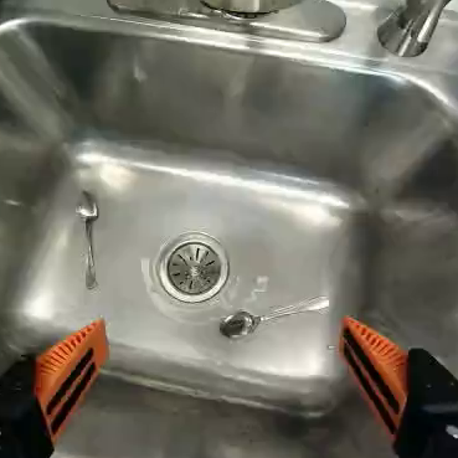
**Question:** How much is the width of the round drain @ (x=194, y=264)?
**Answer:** 11.0 centimetres

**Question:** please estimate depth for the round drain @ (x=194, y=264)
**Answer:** 47.9 centimetres

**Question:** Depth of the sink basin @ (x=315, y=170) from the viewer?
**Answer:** 45.9 centimetres

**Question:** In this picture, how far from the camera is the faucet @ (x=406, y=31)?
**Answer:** 29.6 centimetres

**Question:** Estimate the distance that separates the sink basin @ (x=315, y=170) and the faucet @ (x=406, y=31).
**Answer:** 19.3 centimetres

